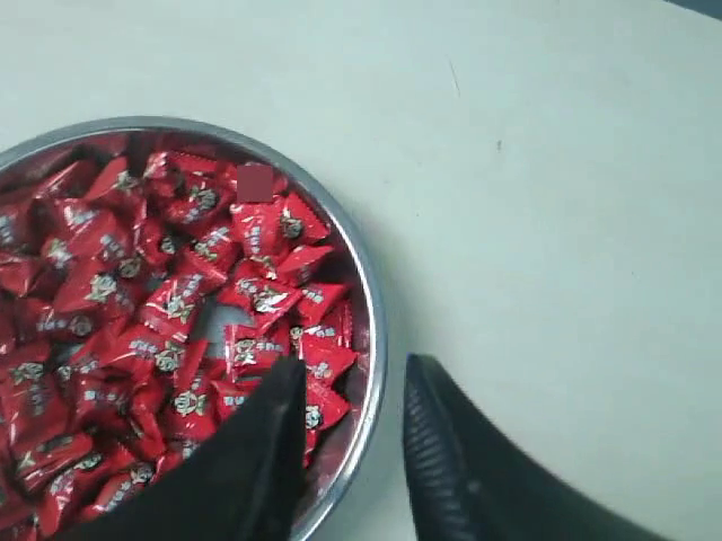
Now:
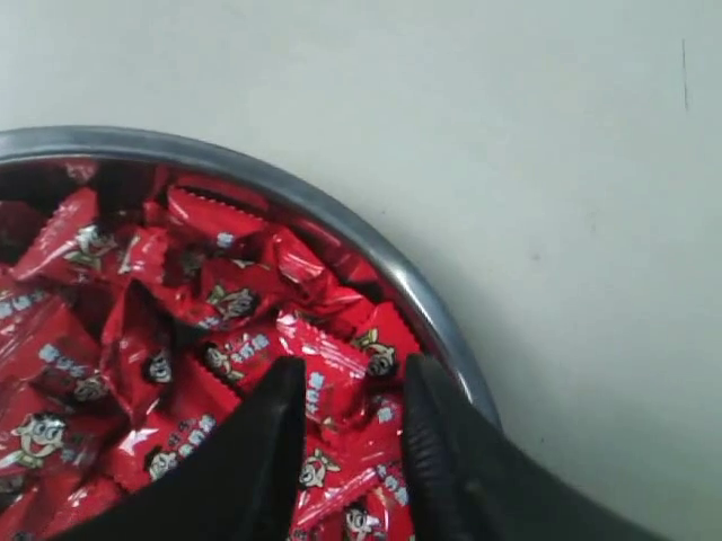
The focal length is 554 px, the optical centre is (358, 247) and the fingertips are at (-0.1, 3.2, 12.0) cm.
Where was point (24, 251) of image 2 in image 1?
[89, 188]
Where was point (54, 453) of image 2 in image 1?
[111, 294]
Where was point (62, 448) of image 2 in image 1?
[115, 292]
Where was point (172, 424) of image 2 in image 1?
[176, 278]
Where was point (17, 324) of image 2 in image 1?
[86, 226]
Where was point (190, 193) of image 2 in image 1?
[175, 152]
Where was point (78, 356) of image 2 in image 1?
[121, 242]
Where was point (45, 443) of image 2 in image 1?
[106, 289]
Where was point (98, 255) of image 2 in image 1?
[129, 187]
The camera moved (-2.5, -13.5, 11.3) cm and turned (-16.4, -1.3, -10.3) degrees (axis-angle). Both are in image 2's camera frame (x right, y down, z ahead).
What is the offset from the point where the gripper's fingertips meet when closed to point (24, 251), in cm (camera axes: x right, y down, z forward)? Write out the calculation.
Same point in image 1: (89, 188)
Lens distortion: small
With the camera's turn undone = (89, 188) rotated by (16.4, 1.3, 10.3) degrees = (112, -32)
Parallax in y = -32 - 251 = -283 px
Pixels from centre = -32 - 247 = -279 px
Depth = (focal length * move down - pixels from centre * move ahead) / parallax = (554 * (-13.5) - (-279) * 11.3) / (-283) = (-7479 - (-3152.7)) / (-283) = -4326.3 / (-283) = 15.3 cm
Right of the camera = (x - centre x) * depth / focal length = (24 - 358) * 15.3 / 554 = -9.2 cm
Down from the camera = (y - centre y) * depth / focal length = (251 - 247) * 15.3 / 554 = 0.1 cm
From the fingertips = (right, down, depth) - fingertips = (-9.2, 0.1, 15.3) - (-0.1, 3.2, 12.0) = (-9.1, -3.1, 3.3) cm
Between the fingers? no
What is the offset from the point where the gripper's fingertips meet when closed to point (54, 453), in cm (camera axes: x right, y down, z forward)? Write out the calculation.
Same point in image 1: (111, 294)
Lens distortion: small
With the camera's turn undone = (111, 294) rotated by (16.4, 1.3, 10.3) degrees = (129, 90)
Parallax in y = 90 - 453 = -363 px
Pixels from centre = 90 - 247 = -157 px
Depth = (focal length * move down - pixels from centre * move ahead) / parallax = (554 * (-13.5) - (-157) * 11.3) / (-363) = (-7479 - (-1774.1)) / (-363) = -5704.9 / (-363) = 15.7 cm
Right of the camera = (x - centre x) * depth / focal length = (54 - 358) * 15.7 / 554 = -8.6 cm
Down from the camera = (y - centre y) * depth / focal length = (453 - 247) * 15.7 / 554 = 5.8 cm
From the fingertips = (right, down, depth) - fingertips = (-8.6, 5.8, 15.7) - (-0.1, 3.2, 12.0) = (-8.5, 2.6, 3.7) cm
Between the fingers? no
